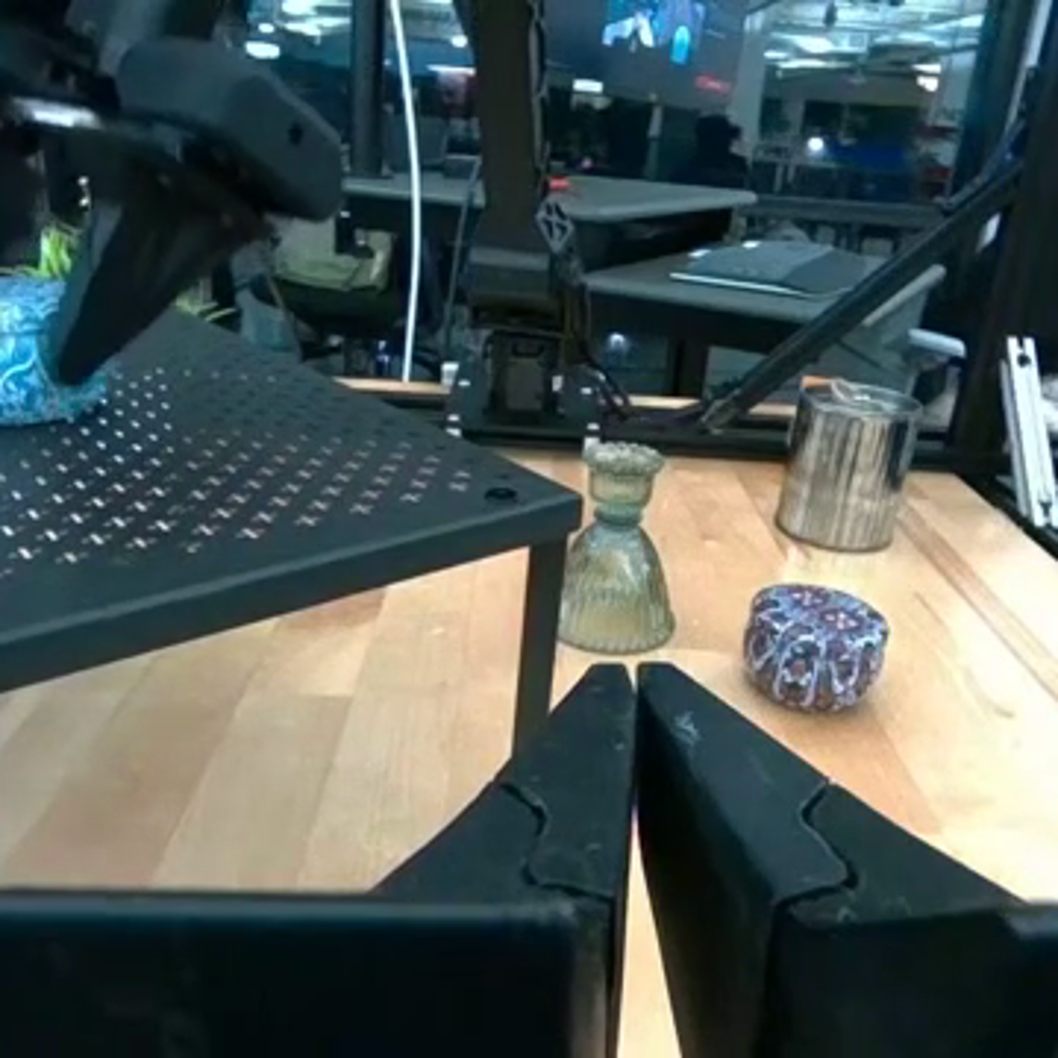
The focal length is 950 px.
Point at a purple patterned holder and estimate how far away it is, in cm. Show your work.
Pixel: (818, 630)
Endpoints: (748, 635), (880, 664)
Span in pixels = √((880 − 748)² + (664 − 635)²) = 135 px
Physical span ≈ 5.8 cm
Distance = focal length × physical span / span in pixels = 950 × 5.8 / 135 = 40.8 cm
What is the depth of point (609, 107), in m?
1.478
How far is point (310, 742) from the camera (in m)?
0.384
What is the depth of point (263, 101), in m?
0.260
